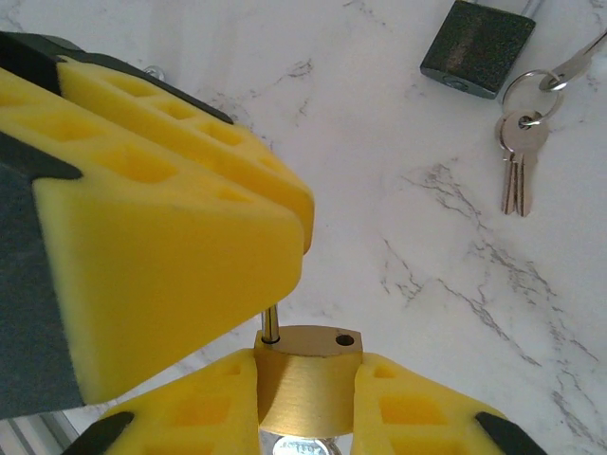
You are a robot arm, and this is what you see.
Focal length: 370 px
Which way should the camera turn, right or left, for the dark padlock near 477,47 to leave the frame before whatever is at the centre of the current view does?
left

If you slide a sheet of paper down over the printed photo from its top edge, which of the dark padlock near 477,47 or the brass padlock near 304,371 gets hidden first?
the dark padlock

Listing the dark padlock near 477,47 and the brass padlock near 304,371 by position from left to right, someone accidentally reversed the order. Which ended up first, the dark padlock near 477,47 or the brass padlock near 304,371?
the dark padlock

Which would a lidar pulse from the camera bounce back from later: the brass padlock near 304,371 or the dark padlock near 477,47?
the dark padlock

